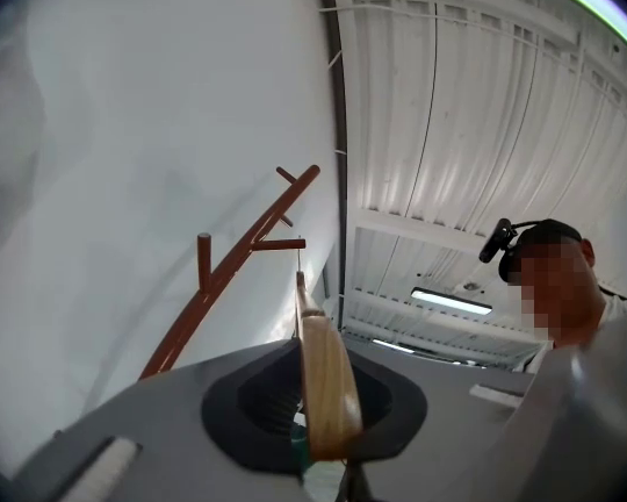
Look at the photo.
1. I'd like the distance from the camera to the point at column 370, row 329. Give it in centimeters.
423.1
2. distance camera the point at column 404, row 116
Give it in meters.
1.047
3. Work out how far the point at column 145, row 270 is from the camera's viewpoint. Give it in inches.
12.5
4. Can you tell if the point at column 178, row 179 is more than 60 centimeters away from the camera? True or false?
False.
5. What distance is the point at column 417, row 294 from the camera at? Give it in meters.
2.045
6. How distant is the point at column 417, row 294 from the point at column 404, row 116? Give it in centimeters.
195.8
